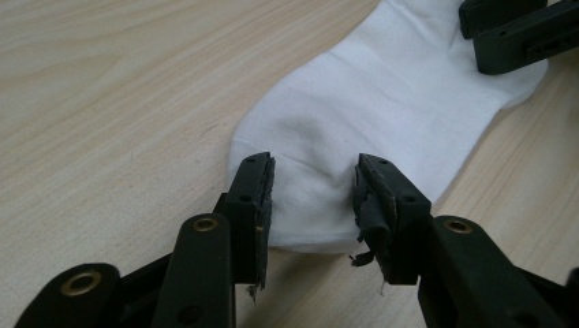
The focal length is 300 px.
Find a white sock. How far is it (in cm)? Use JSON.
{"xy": [391, 99], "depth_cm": 13.4}
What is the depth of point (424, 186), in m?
0.110
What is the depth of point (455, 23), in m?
0.171
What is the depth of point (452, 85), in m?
0.148
